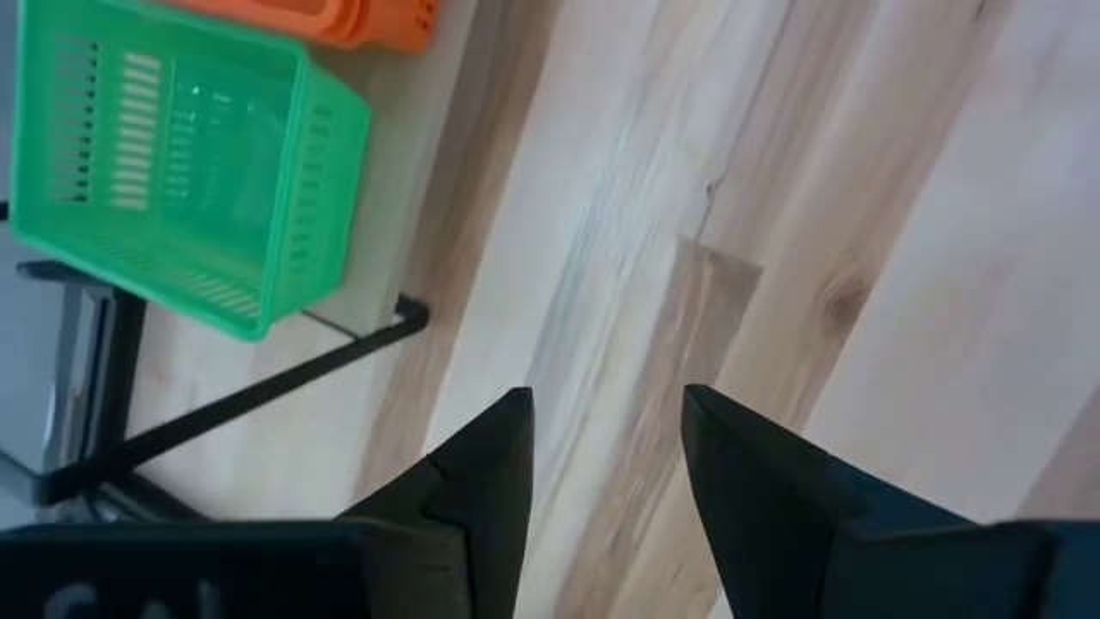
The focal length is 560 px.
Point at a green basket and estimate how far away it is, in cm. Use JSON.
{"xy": [193, 134], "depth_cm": 28.7}
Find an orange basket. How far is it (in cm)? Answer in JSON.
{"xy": [346, 24], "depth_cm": 18.0}
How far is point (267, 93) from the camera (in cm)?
27.4
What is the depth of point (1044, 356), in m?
0.220
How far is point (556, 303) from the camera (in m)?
0.284
